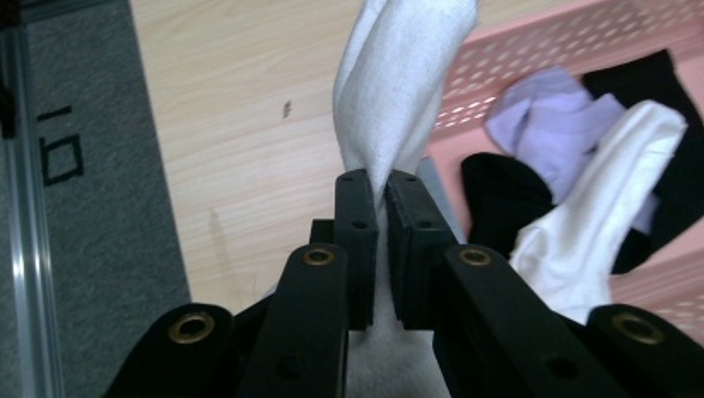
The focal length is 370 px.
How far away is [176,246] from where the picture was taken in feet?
3.046

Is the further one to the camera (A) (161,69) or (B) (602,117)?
(A) (161,69)

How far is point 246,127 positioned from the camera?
310mm

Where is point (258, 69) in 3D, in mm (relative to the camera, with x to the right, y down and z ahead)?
(-81, -112, 321)

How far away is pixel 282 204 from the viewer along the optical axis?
296 millimetres

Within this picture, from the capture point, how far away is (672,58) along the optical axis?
0.296 metres

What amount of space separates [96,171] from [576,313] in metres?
1.120

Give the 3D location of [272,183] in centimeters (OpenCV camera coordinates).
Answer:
(-6.4, -1.2, 30.0)

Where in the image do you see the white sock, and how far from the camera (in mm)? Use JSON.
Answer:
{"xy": [390, 91], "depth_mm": 117}

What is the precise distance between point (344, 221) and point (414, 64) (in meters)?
0.058

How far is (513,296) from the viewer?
0.064 m

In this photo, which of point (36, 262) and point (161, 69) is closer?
point (161, 69)

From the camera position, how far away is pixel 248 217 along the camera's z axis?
295mm

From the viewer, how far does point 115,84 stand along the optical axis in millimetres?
1028

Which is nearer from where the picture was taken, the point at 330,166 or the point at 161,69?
the point at 330,166

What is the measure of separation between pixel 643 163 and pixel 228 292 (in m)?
0.314

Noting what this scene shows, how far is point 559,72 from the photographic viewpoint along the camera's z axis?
0.295 meters

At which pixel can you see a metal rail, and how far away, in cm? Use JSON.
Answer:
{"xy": [23, 221], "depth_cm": 95.0}

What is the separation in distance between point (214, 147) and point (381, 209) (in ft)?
0.761
